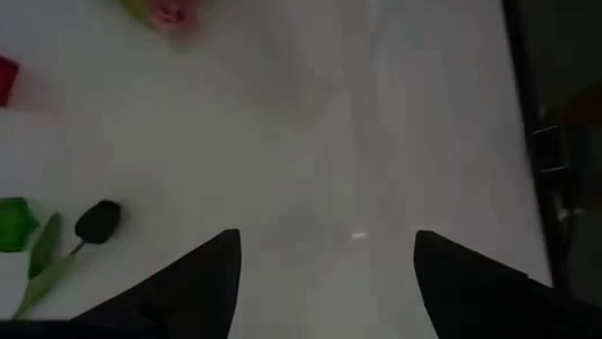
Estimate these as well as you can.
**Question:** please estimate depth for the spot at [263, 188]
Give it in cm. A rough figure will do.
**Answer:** Estimated at 40 centimeters.

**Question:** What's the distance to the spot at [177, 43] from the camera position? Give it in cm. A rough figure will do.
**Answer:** Roughly 42 centimeters.

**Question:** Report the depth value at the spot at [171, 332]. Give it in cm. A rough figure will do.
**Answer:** I'd say 6 centimeters.

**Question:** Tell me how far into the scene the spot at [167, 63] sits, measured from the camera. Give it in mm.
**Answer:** 419 millimeters from the camera.

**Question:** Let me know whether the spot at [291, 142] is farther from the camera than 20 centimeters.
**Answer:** yes

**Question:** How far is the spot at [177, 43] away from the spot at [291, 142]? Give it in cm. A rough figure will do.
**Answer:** The distance is about 17 centimeters.

